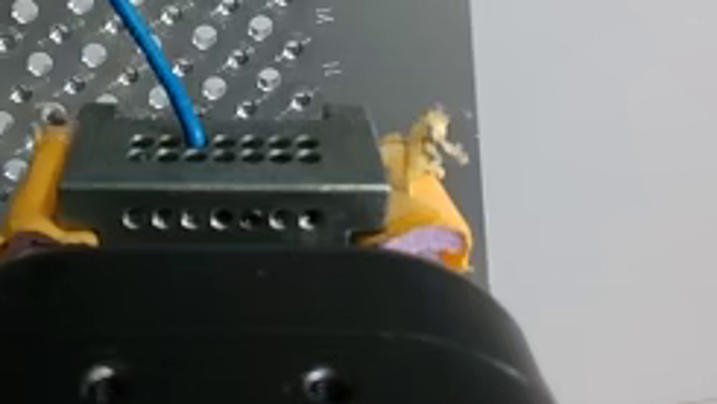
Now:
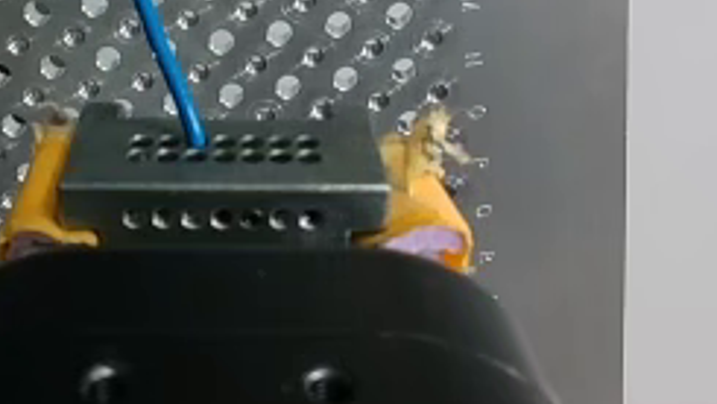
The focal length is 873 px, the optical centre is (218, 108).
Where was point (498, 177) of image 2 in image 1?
hidden
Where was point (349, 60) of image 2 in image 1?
[216, 70]
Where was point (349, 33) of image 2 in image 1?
[215, 45]
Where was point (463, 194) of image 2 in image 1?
hidden
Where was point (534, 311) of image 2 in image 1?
hidden
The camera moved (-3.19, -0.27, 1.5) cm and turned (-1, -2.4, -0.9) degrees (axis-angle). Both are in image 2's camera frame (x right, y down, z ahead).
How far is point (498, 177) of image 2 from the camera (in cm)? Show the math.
Same point in image 1: hidden, so can't triangulate
Depth by eye: about 31.6 cm
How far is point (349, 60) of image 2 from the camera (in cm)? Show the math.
Same point in image 1: (216, 70)
Lens distortion: small
Without the rotation = (216, 70) rotated by (1, 2.4, 0.9) degrees = (253, 55)
Disparity in x = 253 - 349 = -96 px
Pixels from centre = 253 - 218 = 35 px
Depth = (focal length * move right - pixels from centre * move ahead) / disparity = (873 * (-3.19) - 35 * 1.5) / (-96) = (-2784.87 - 52.5) / (-96) = -2837.37 / (-96) = 29.6 cm
